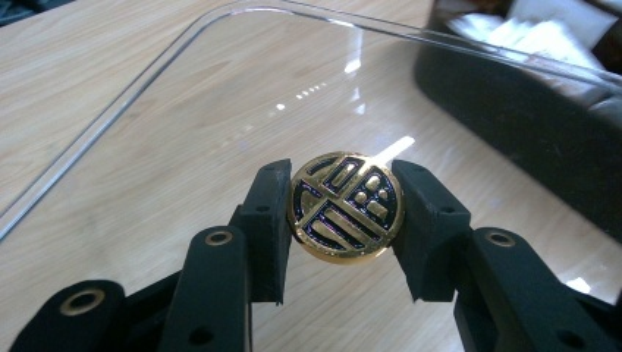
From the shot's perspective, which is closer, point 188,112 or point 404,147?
point 404,147

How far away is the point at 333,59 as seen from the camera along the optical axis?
283 millimetres

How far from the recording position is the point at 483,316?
6.5 cm

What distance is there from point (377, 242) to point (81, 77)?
1.031 ft

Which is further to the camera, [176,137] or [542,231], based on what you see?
[176,137]

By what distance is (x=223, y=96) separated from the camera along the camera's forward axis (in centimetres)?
26.3

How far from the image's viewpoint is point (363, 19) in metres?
0.31

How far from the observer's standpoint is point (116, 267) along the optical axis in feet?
0.63

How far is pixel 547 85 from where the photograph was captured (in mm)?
176

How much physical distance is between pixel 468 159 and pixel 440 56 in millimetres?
75

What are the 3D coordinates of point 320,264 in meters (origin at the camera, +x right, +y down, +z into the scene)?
(0.006, 0.053, 0.190)

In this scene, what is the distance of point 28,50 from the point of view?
0.990 ft

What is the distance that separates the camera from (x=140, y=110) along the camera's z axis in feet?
0.84

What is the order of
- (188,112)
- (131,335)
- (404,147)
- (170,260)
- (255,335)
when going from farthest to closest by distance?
(188,112) > (404,147) > (170,260) > (255,335) > (131,335)

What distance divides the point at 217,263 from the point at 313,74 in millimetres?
237

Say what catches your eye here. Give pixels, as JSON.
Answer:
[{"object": "round gold knob", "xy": [345, 206]}]

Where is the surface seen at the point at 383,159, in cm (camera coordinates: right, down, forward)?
(5.2, -1.2, 22.7)

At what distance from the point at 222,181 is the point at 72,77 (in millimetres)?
186
